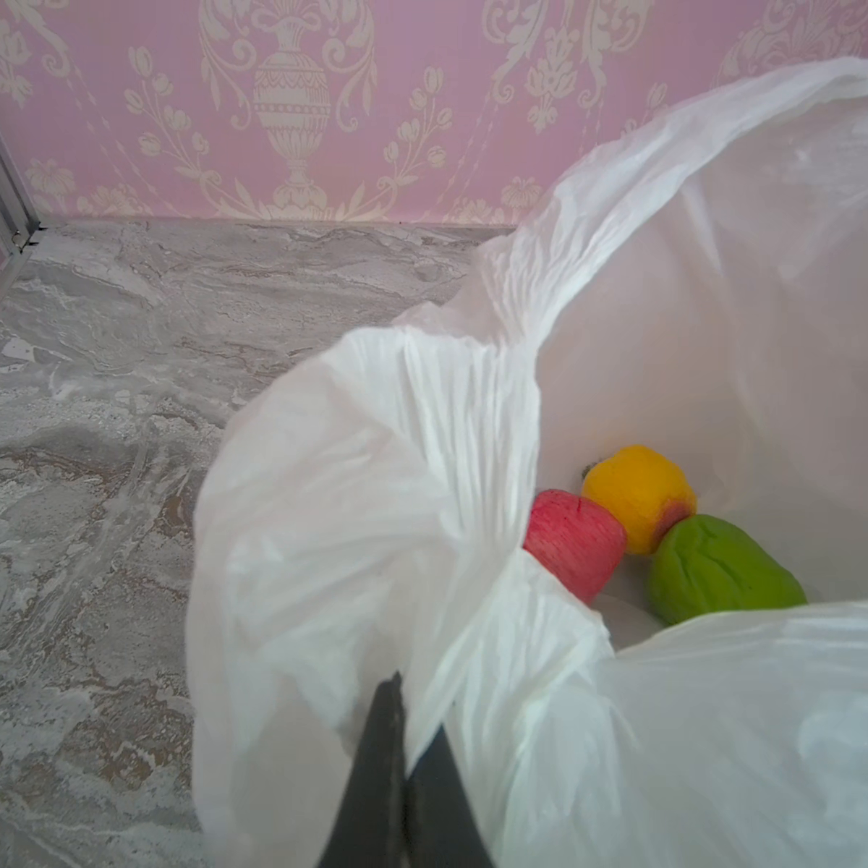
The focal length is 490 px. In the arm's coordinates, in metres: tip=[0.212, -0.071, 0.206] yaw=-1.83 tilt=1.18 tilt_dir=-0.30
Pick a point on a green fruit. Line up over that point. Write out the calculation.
Green fruit: at (712, 571)
Spot straight below the gripper: (361, 815)
Gap right in the picture ≈ 0.148 m
Gap up in the picture ≈ 0.073 m
Picture right, in the arm's axes = (cos(yaw), sin(yaw)) = (cos(-1.83), sin(-1.83)) = (-0.256, -0.967)
Picture up, in the arm's axes = (-sin(yaw), cos(yaw)) = (0.967, -0.256)
Move = gap right * picture right + gap up * picture up = 0.148 * (-0.256, -0.967) + 0.073 * (0.967, -0.256) = (0.033, -0.162) m
Target = tip + move = (0.212, -0.071) + (0.033, -0.162) = (0.245, -0.233) m
Distance to move = sqrt(0.033^2 + (-0.162)^2) = 0.165 m
Lined up before moving (within 0.02 m)? 0.165 >= 0.02, so no
